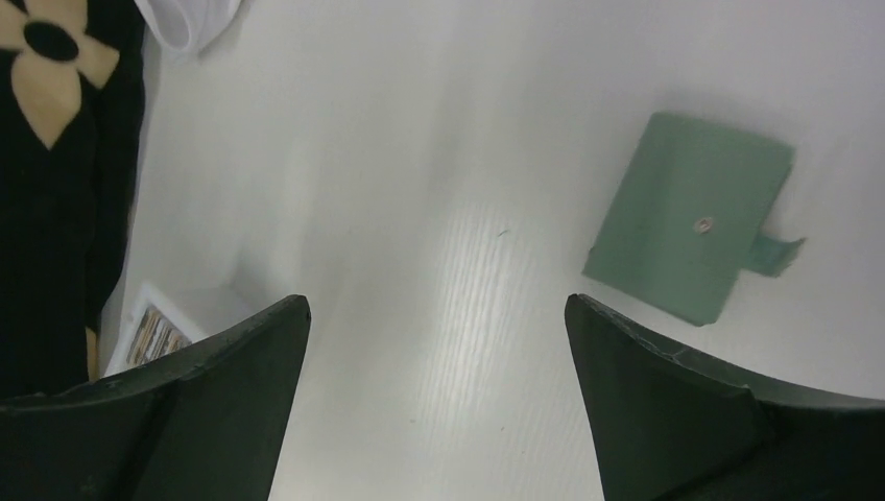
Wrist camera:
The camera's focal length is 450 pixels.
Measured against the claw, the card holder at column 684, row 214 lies right.
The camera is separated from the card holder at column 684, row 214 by 25.3cm.
